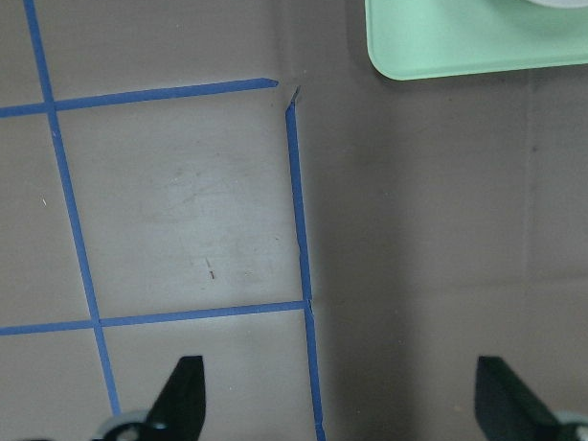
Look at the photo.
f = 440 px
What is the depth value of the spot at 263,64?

43.6 cm.

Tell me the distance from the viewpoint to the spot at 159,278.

47.8 cm.

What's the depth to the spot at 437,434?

51.8 cm.

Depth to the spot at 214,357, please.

49.7 cm.

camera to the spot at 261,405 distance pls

50.9 cm.

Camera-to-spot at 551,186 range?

46.1 cm.

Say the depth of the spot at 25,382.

50.2 cm.

